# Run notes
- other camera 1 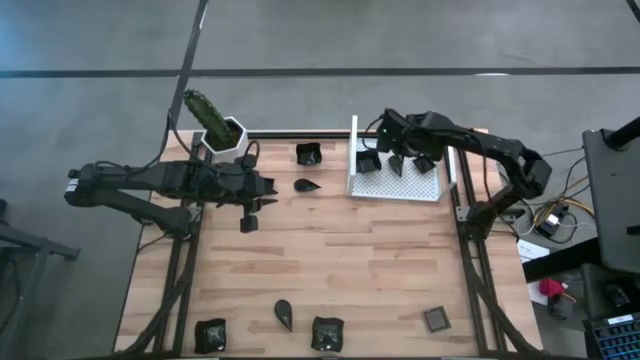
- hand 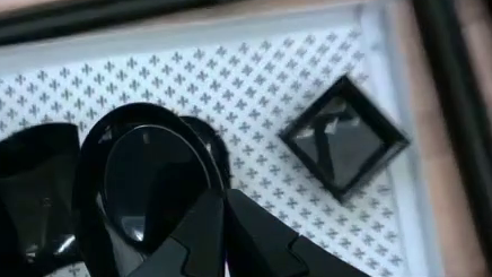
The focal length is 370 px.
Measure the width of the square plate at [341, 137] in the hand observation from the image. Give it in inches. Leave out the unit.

2.4

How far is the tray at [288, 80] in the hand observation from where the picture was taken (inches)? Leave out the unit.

10.3

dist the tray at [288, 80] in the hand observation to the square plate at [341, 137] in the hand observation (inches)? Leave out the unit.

2.1

